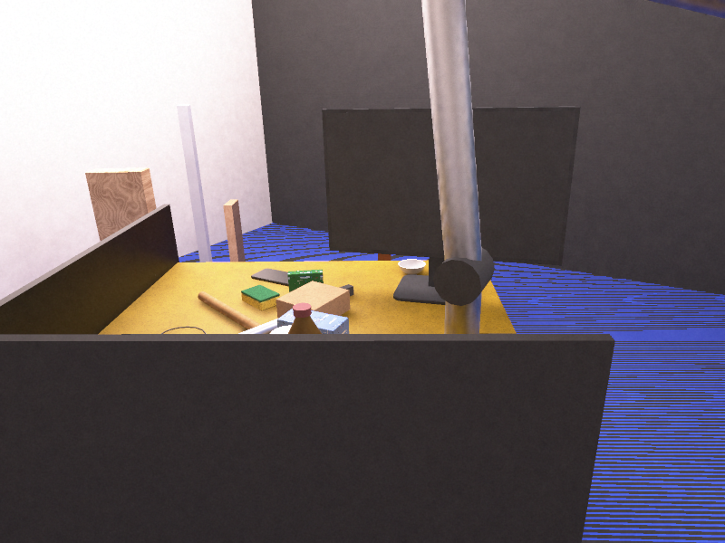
[request] the depth at the point at (310, 274)? Answer in m. Leave out the unit.
[reply] 1.35
[request] Is the camera closer to the monitor at (404, 189) than to the point at (635, 363)? Yes or no?
[reply] Yes.
[request] Tell me the distance between the camera and the hammer at (237, 316). Answer in m. Leave out the unit.
[reply] 1.22
[request] Find the depth of the sponge at (260, 297). Answer in m. Leave out the unit.
[reply] 1.31
[request] Does the point at (397, 540) fall at a range of less than 0.64 m from the camera? Yes or no?
[reply] No.
[request] Need depth of the box at (316, 298) from the camera. Answer in m. Leave out the unit.
[reply] 1.24
